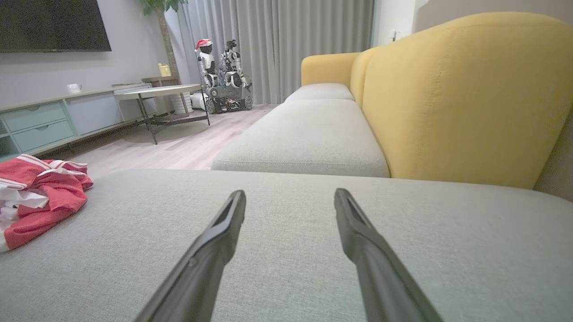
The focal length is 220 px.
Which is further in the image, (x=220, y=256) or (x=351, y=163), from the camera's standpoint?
(x=351, y=163)

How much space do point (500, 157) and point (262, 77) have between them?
3.703m

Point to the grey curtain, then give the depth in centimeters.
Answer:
(291, 44), 338.5 centimeters

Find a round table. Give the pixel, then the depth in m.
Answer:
(156, 91), 1.925 m

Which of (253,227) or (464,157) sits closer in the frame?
(253,227)

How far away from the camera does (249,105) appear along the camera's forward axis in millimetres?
3403

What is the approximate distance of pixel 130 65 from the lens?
2657 millimetres

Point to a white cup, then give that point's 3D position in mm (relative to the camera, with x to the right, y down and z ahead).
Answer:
[73, 88], at (-1918, -814, 1900)

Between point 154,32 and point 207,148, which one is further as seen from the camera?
point 154,32

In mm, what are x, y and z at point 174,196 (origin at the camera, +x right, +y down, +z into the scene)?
(-213, 33, 416)

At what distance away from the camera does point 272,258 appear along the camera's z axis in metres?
0.264

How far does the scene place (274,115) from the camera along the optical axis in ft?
3.595

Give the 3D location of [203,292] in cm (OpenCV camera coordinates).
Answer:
(-2.5, 3.4, 6.5)

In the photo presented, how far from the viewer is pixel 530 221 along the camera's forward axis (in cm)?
30.3

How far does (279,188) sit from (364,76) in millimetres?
1379

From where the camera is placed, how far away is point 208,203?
1.261 feet

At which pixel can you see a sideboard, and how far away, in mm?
[44,121], 1633 mm

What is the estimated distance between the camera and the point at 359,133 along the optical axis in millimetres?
791

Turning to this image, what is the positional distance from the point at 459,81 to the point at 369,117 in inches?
26.94

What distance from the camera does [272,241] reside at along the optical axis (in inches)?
11.36

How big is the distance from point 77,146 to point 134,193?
99.58 inches
